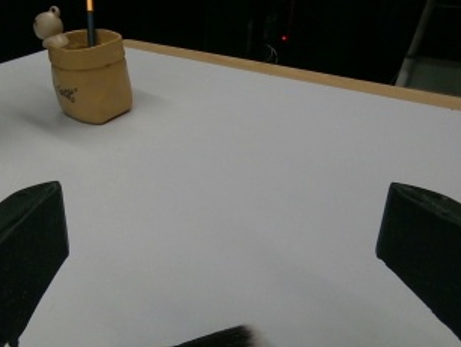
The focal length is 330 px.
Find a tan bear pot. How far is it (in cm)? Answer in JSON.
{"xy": [92, 73], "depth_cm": 30.9}
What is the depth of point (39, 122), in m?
0.350
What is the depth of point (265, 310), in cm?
16.4
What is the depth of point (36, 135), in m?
0.327
